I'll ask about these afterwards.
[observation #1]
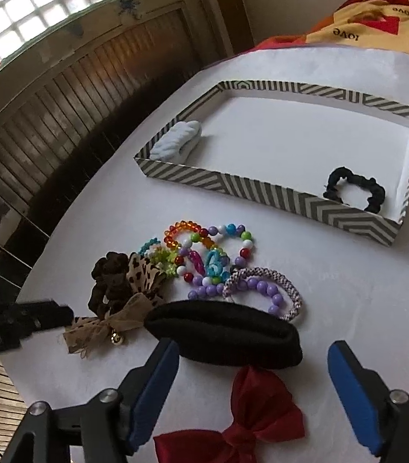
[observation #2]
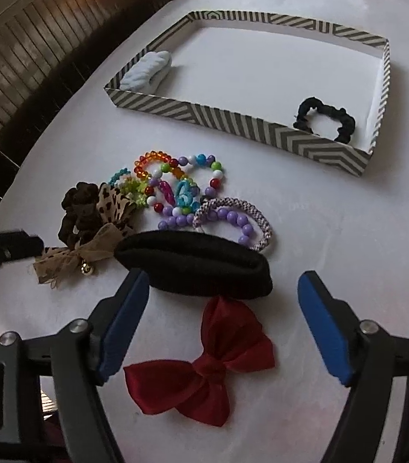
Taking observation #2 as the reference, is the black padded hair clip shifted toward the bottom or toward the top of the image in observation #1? toward the bottom
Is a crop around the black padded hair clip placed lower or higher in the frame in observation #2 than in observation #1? higher
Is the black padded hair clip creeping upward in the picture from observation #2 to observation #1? no
